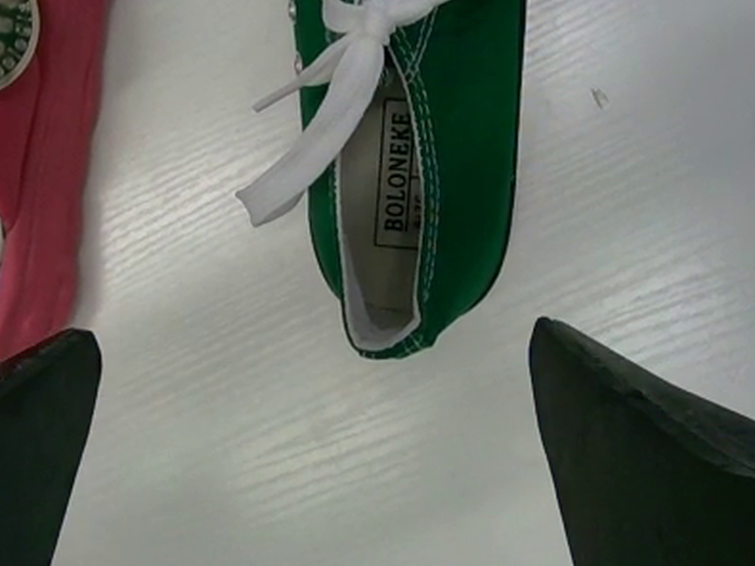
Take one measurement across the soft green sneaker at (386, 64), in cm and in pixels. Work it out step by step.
Physical span ≈ 6.8 cm
Opposite edges: (299, 60), (520, 72)
Apparent span = √((520 - 299)² + (72 - 60)²) = 221 px
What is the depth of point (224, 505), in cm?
30.1
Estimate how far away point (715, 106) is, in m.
0.26
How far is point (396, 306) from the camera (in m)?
0.22
